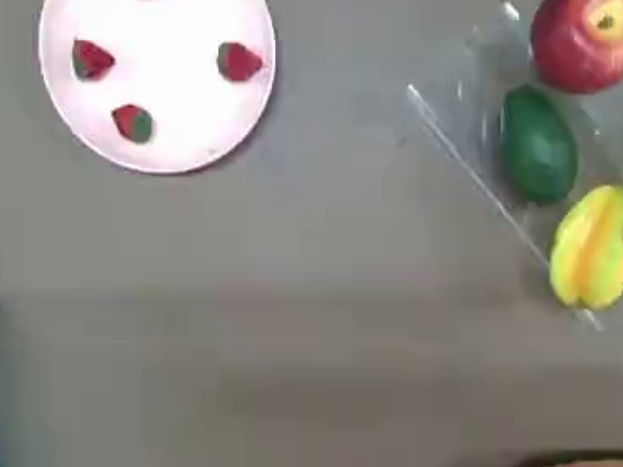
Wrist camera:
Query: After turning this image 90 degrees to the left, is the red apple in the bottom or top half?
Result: top
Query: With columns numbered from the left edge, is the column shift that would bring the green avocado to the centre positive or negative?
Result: negative
